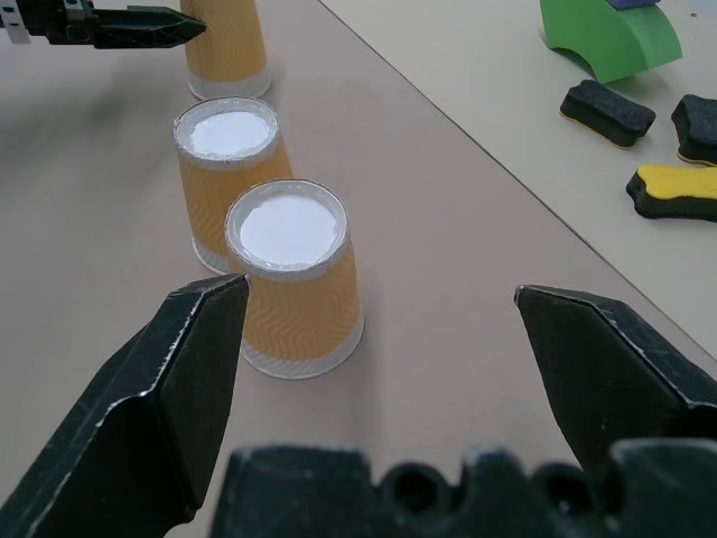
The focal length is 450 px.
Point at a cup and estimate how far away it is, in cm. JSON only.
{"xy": [287, 226], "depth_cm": 19.2}
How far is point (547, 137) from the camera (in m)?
0.371
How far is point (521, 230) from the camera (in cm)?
30.9
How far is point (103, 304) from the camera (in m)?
0.255
